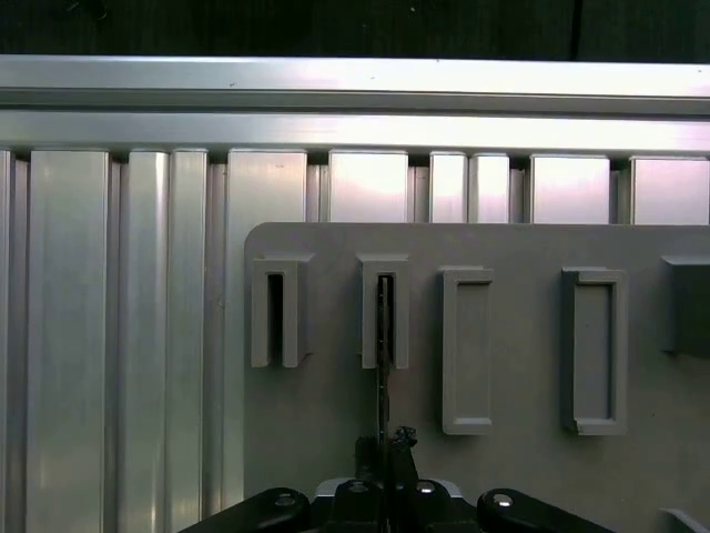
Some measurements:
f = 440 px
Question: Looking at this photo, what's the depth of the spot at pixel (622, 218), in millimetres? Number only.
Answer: 173

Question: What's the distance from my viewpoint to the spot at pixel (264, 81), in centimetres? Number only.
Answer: 17.0

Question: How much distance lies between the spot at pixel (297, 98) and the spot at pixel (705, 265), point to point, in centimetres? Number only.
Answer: 15.8

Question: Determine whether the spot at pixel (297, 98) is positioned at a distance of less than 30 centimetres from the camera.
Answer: Yes.

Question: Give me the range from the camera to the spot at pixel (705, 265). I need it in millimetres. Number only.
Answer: 149

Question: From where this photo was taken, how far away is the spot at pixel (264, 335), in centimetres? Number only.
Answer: 14.3

